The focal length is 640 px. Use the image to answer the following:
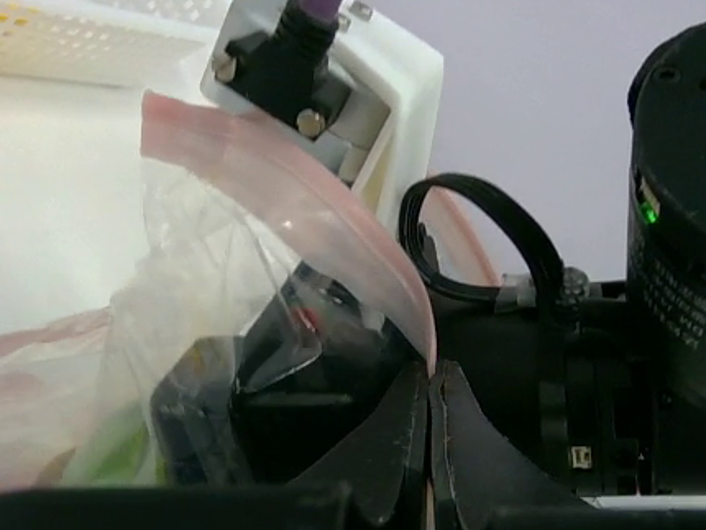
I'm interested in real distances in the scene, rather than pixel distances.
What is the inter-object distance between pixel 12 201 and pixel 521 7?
524 millimetres

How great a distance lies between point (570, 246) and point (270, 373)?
60.4cm

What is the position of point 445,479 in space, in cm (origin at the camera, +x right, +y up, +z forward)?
(1.2, -2.8, 8.1)

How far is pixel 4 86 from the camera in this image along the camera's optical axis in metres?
0.453

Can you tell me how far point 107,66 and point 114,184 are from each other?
0.276ft

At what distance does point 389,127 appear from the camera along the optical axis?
13.4cm

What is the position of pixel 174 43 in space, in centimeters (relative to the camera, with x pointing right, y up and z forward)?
(-11.9, 14.9, 45.5)

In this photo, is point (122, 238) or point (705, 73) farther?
point (122, 238)

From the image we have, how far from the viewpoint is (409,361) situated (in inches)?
5.66

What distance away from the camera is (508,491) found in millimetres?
76

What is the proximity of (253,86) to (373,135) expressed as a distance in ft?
0.085

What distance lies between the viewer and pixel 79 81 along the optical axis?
49.7 centimetres

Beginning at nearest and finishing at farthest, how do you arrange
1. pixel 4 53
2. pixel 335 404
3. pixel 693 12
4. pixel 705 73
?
pixel 705 73 → pixel 335 404 → pixel 4 53 → pixel 693 12

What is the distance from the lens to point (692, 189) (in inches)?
3.54

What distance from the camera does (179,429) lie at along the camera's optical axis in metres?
0.120

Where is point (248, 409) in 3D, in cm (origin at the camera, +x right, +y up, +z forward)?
(-2.0, -2.8, 12.4)

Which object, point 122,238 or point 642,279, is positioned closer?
point 642,279

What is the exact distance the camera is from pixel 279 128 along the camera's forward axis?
5.38 inches

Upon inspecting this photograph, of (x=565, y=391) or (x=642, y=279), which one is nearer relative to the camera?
(x=642, y=279)

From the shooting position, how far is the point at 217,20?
508 millimetres

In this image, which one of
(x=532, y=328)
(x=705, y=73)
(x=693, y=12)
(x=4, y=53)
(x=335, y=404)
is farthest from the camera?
(x=693, y=12)

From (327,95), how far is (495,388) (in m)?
0.077

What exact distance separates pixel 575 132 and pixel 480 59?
136mm
